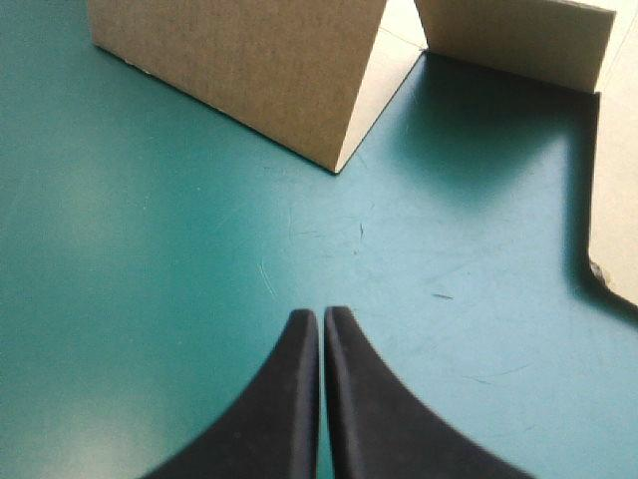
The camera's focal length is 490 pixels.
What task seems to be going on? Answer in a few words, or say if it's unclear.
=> Unclear, perhaps handling cardboard
Is the surface at (332, 215) less than 380 millimetres away from where the picture was taken? Return a boolean.
=> True
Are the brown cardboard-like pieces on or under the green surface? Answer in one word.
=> On
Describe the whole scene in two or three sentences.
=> A smooth teal-green surface with small scratches and marks fills most of the view. Brown cardboard-like panels stand along the top, and a flat tan piece with a rounded corner is at the right edge. Two dark, tapered gripper fingers point up from the bottom, close together.
The pale sheen at (88, 461) is less than 400 millimetres from camera, true? Return a boolean.
=> True
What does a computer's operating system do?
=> It manages the computer's hardware and lets other programs run.
